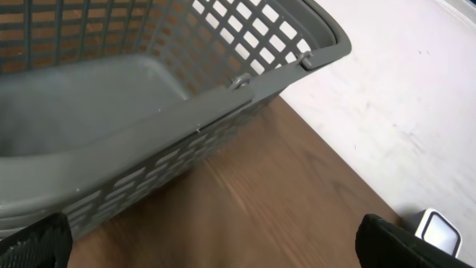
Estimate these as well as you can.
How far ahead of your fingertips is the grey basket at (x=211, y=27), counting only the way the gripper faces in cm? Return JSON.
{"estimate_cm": 39.8}
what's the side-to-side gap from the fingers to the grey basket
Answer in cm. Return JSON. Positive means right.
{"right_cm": -0.6}
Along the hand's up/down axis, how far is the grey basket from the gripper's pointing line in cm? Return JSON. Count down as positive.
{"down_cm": -1.0}
